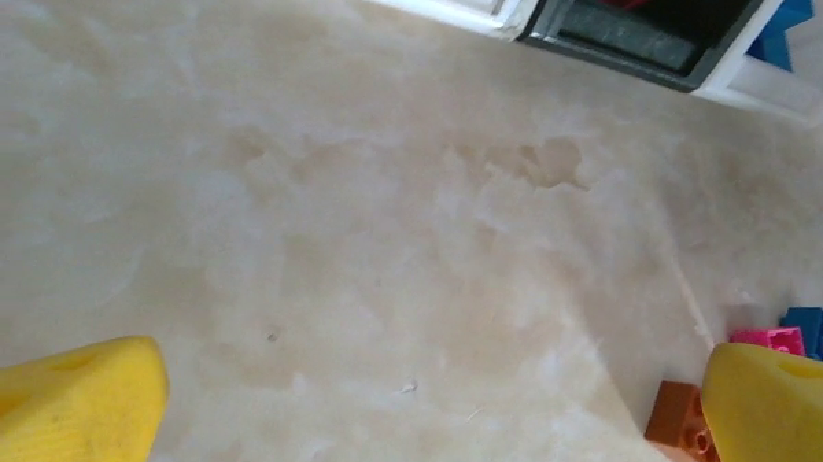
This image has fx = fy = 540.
If the camera had to dodge the black bin @ x=645, y=44, which way should it dodge, right or left? -> Left
Suppose the black bin @ x=645, y=44 gets bumped rightward in the photo. Does that move it toward the centre? -> No
